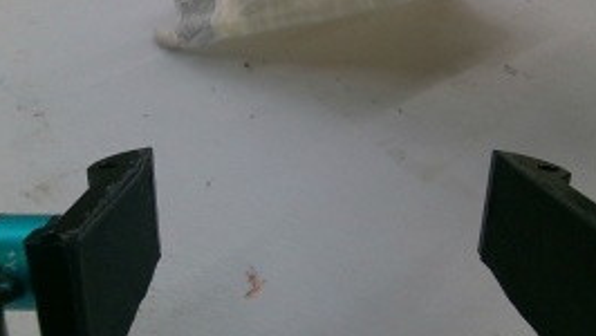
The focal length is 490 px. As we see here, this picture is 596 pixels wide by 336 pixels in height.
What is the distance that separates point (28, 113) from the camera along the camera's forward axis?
0.810 feet

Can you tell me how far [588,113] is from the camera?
9.86 inches

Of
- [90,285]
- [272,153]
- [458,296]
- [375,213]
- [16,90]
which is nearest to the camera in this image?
[90,285]

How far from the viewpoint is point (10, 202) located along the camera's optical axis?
20.7cm

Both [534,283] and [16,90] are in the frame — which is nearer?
[534,283]

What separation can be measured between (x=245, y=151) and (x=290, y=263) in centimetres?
6.4

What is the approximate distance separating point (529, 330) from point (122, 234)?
150 millimetres

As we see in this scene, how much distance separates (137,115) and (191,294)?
109 mm

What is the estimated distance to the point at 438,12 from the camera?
31.7 cm

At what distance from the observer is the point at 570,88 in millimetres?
264

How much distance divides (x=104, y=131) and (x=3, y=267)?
0.17 meters

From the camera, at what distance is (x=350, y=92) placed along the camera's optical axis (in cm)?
26.0

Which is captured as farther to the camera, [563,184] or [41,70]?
[41,70]

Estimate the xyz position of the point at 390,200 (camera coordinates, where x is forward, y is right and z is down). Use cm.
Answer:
(21.1, 4.0, 1.4)

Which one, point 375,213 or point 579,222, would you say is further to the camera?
point 375,213

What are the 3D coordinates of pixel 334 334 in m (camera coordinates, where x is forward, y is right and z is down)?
(0.171, 0.013, 0.058)

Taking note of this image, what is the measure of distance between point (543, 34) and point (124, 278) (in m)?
0.30

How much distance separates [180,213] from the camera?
20.5 cm

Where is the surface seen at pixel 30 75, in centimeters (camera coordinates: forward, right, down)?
(27.0, -15.4, -5.3)

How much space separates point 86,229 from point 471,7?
30.9 cm

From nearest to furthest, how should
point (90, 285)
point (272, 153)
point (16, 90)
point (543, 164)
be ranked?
point (90, 285) → point (543, 164) → point (272, 153) → point (16, 90)

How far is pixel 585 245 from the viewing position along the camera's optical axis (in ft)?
0.25

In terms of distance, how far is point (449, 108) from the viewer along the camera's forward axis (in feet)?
0.83
